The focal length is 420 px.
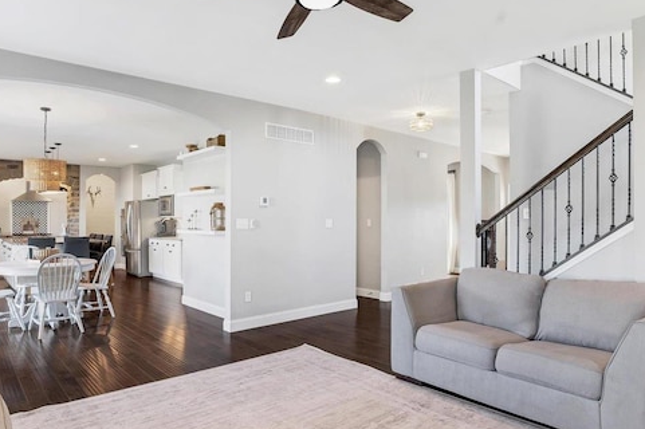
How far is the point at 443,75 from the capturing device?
4.25m

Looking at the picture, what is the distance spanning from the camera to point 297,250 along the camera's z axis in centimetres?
530

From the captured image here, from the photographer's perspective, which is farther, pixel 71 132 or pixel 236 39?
pixel 71 132

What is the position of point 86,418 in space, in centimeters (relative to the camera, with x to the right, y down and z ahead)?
(-149, 129, 248)

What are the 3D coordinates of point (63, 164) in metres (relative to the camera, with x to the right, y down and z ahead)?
(-3.51, -0.68, 5.37)

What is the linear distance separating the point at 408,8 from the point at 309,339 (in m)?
3.23

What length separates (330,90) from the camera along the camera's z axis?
15.0 ft

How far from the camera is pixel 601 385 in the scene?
2344mm

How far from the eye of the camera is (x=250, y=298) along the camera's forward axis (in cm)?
481

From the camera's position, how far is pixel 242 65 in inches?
148

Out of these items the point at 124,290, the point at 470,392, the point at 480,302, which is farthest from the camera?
the point at 124,290

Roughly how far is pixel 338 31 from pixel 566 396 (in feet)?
9.11

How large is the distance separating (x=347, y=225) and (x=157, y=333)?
286 centimetres

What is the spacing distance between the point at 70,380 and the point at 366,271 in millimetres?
4651

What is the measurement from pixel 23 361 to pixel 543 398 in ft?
13.3

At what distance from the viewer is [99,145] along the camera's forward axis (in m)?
7.56

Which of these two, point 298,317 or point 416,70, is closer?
point 416,70

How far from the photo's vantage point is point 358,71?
405 centimetres

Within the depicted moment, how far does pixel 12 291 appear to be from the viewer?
4548 millimetres

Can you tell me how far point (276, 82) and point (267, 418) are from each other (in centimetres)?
312

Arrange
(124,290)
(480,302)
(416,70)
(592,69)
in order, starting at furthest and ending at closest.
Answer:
(124,290)
(592,69)
(416,70)
(480,302)

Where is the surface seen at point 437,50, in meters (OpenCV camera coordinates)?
(0.94, -1.36, 3.62)

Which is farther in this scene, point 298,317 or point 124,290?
point 124,290
